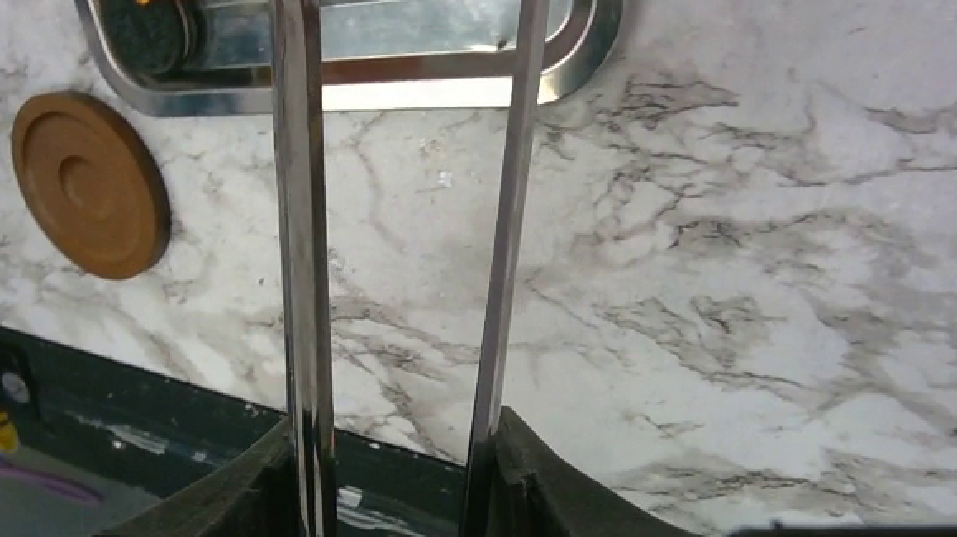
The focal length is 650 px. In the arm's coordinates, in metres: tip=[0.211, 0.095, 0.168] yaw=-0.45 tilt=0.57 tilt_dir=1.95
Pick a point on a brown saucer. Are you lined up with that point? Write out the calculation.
Brown saucer: at (88, 174)
Spot straight below the gripper: (567, 212)
Gap right in the image ≈ -0.275 m
Gap up in the image ≈ -0.013 m, after correcting for the viewing angle (in raw pixels, the point is above the landing spot)
Image right, in the arm's axes = (cos(yaw), sin(yaw)) = (cos(-0.45), sin(-0.45)) = (0.900, -0.435)
Image up, in the arm's axes = (-sin(yaw), cos(yaw)) = (0.435, 0.900)
Move = gap right × image right + gap up × image up = -0.275 × (0.900, -0.435) + (-0.013) × (0.435, 0.900) = (-0.253, 0.108) m
Goal = tip + move = (0.211, 0.095) + (-0.253, 0.108) = (-0.042, 0.203) m
Distance to move = √((-0.253)² + 0.108²) = 0.275 m
Lined up (within 0.02 m)? 0.275 ≥ 0.02, so no
